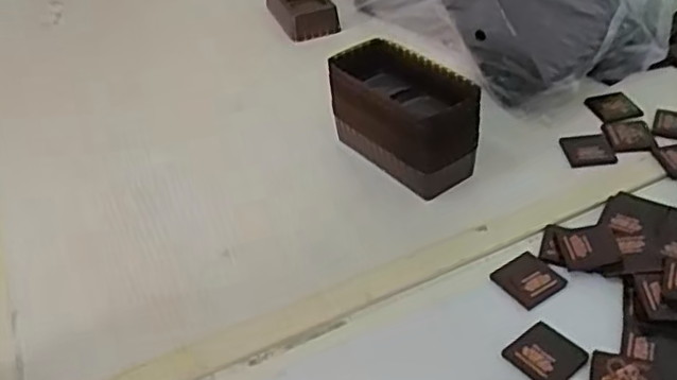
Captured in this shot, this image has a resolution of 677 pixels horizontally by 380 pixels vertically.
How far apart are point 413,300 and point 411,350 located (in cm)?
3.8

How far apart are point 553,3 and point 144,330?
15.95 inches

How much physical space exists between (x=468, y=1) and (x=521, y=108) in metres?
0.10

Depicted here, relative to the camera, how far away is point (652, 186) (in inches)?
18.84

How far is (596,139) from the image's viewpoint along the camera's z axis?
20.50 inches

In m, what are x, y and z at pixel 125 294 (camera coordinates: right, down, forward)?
(-0.140, 0.069, 0.441)

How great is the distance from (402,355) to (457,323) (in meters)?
0.04

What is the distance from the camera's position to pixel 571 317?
0.39 meters

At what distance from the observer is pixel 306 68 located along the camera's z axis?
2.334 ft

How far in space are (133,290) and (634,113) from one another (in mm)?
411

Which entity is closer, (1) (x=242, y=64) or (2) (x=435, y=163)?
(2) (x=435, y=163)

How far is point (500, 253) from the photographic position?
43.9cm

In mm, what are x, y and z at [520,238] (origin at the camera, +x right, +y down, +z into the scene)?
(121, 32, 447)

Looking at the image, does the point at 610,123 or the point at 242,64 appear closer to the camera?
the point at 610,123

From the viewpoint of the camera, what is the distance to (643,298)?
389 millimetres

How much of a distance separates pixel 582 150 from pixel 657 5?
181mm

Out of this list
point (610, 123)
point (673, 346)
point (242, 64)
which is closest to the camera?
point (673, 346)

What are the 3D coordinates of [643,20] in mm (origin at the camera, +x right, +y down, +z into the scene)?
(271, -150, 596)

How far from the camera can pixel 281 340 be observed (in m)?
0.40

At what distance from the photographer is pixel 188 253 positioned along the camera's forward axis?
461 mm

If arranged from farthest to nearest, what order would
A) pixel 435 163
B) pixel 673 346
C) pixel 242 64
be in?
pixel 242 64 > pixel 435 163 > pixel 673 346

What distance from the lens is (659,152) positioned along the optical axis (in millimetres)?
501

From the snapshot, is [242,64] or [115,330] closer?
[115,330]
